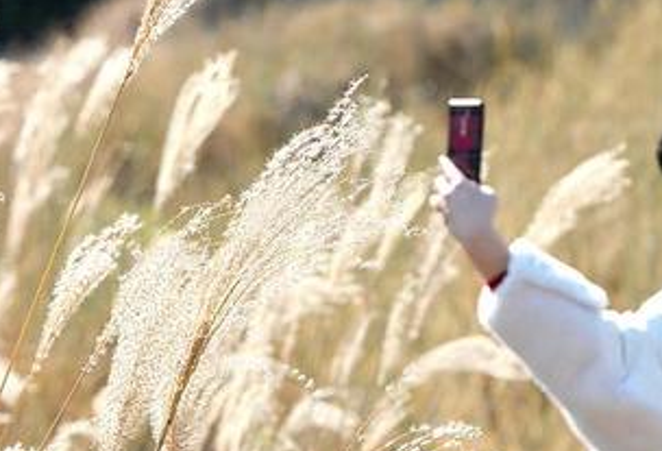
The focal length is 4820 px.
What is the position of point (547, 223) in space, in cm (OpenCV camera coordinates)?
(31, 0, 701)

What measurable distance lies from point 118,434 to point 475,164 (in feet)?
5.79

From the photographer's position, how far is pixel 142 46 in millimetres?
4512

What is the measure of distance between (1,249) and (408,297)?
545 cm

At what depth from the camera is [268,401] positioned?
21.2 feet

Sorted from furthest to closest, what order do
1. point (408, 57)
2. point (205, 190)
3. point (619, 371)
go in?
point (408, 57), point (205, 190), point (619, 371)

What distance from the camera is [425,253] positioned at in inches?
290

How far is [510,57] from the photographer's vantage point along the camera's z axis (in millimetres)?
19453

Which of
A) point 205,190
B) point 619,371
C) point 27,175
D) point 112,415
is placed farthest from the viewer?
point 205,190

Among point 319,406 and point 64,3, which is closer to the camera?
point 319,406

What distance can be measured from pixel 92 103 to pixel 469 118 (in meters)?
1.29

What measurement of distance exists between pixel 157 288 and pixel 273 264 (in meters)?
0.20

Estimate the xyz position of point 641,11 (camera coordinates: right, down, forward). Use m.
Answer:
(1.32, -0.91, 20.61)

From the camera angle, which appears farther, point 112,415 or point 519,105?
point 519,105

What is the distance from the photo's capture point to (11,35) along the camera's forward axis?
23756 mm

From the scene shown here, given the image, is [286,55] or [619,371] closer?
[619,371]

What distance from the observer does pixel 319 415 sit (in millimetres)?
6715

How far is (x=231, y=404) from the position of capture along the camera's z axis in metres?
6.05

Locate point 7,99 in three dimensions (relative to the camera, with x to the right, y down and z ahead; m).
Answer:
(-0.61, -0.24, 9.03)

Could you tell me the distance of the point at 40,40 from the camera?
76.5 feet

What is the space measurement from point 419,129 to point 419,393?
4.26m

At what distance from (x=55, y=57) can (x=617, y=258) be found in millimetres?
5080

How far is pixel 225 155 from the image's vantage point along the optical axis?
17.3m
